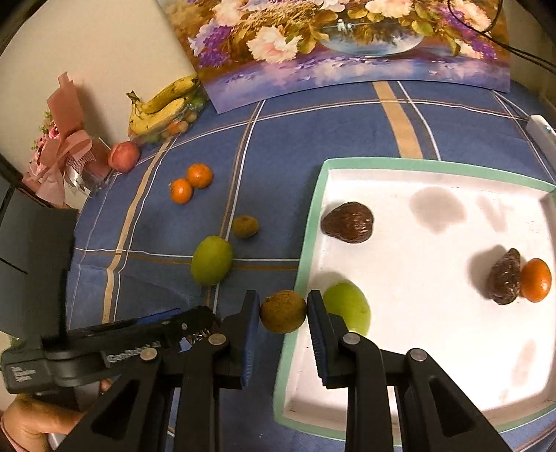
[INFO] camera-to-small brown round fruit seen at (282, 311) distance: 11.1 cm
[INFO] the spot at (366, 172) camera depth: 20.1 cm
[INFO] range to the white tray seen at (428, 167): 17.0 cm
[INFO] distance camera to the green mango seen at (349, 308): 13.5 cm
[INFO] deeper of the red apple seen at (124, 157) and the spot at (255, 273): the red apple seen at (124, 157)
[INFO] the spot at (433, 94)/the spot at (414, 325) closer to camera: the spot at (414, 325)
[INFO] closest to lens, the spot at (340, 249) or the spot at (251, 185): the spot at (340, 249)
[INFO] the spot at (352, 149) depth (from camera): 23.0 cm
